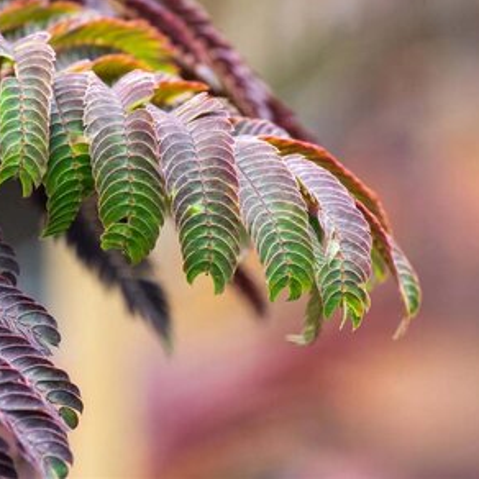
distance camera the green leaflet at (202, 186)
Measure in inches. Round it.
22 inches
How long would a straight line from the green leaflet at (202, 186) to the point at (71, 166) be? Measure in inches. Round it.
2 inches
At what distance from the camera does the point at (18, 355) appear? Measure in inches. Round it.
22 inches
